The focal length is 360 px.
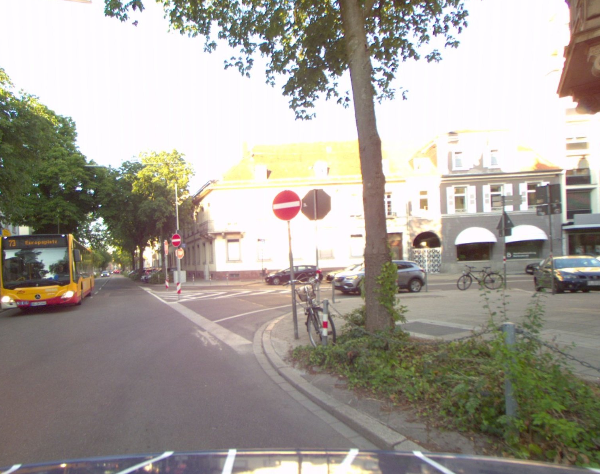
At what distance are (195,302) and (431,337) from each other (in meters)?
10.9

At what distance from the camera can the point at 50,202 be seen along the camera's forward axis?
88.8ft

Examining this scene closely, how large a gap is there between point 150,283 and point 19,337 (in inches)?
1002

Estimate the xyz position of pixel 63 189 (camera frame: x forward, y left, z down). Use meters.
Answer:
(28.97, 21.01, -4.31)

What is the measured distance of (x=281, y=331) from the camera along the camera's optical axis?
827 centimetres

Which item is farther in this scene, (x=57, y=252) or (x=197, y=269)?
(x=197, y=269)

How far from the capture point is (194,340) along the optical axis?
736 cm

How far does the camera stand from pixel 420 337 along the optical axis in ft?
23.2

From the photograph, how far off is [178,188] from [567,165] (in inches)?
1311

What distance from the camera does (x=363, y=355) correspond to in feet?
14.4

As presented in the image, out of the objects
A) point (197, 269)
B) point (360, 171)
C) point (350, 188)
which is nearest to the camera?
point (360, 171)

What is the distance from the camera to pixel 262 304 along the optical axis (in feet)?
46.7

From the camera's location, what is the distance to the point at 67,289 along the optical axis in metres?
11.7

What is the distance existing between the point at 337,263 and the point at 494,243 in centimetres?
1327

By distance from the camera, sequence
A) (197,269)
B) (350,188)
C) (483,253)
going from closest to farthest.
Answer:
(350,188)
(483,253)
(197,269)

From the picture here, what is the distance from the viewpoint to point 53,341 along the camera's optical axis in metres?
7.29

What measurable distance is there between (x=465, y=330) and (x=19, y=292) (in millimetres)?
13381

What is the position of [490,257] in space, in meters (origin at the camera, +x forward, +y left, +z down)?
(35.39, -16.07, 1.98)

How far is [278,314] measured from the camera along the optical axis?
11.6m

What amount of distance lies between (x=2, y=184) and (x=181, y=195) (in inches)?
645

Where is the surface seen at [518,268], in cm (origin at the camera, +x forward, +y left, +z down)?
(3435, -1782, 292)

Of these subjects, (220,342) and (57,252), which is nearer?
(220,342)

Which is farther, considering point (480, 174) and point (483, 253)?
point (483, 253)
